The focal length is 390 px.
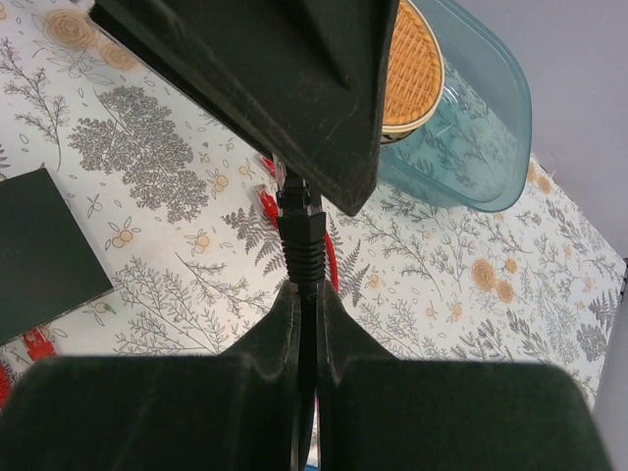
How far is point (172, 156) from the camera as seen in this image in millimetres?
340

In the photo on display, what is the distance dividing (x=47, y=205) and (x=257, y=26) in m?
0.264

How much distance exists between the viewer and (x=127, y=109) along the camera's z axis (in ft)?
1.089

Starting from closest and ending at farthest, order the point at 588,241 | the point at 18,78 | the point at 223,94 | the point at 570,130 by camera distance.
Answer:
the point at 223,94 → the point at 18,78 → the point at 570,130 → the point at 588,241

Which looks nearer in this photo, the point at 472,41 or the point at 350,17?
the point at 350,17

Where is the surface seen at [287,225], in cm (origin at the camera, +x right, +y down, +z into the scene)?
(-0.8, -0.4, 11.2)

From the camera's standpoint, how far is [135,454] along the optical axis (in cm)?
3.0

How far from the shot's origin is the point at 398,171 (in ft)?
1.186

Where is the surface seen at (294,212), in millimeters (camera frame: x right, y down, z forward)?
(-6, -8, 110)

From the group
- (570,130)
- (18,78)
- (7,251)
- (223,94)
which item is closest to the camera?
(223,94)

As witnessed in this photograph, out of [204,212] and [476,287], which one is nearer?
[204,212]

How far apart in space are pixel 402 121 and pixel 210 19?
0.352 metres

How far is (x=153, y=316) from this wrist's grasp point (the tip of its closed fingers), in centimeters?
20.4

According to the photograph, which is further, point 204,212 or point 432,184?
point 432,184

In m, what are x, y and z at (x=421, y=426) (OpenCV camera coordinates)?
(0.009, 0.015, 0.031)

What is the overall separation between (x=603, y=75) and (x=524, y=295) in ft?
0.953

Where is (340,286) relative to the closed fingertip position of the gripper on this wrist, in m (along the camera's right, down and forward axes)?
(0.028, 0.027, 0.235)

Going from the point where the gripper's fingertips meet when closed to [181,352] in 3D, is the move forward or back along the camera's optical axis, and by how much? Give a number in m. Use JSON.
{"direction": "forward", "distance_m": 0.158}

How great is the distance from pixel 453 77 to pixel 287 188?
52.2 centimetres

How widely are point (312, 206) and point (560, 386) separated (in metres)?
0.083

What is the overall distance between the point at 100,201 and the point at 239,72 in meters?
0.281

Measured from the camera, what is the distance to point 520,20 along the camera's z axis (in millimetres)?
476

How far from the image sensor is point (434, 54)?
435 millimetres

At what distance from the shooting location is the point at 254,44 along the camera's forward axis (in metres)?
0.074

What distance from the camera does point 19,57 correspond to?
30.5 cm

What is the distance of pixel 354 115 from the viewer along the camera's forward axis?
0.322 feet

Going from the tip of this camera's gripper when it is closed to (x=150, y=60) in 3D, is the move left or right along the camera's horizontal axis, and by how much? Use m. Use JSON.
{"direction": "left", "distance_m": 0.039}
